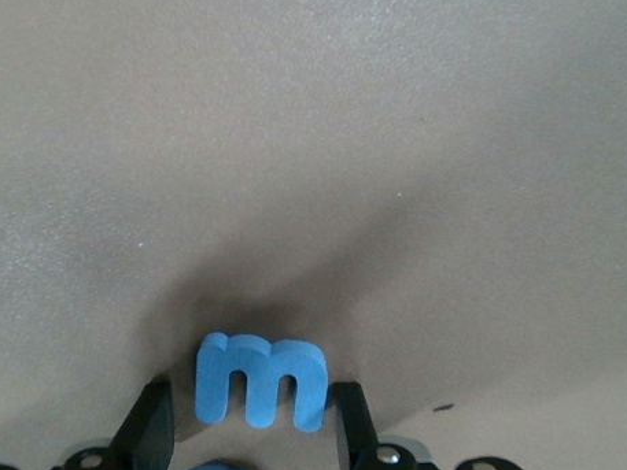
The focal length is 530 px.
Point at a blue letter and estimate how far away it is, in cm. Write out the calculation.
Location: (224, 355)
Edges: (257, 427), (265, 341)
Apparent size = sqrt((265 - 257)**2 + (427 - 341)**2) = 86 px
Real size ~ 2.5 cm
Depth = focal length * real size / apparent size = 530 * 2.5 / 86 = 15.4 cm
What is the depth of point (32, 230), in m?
0.146
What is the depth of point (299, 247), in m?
0.146
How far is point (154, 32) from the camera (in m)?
0.135
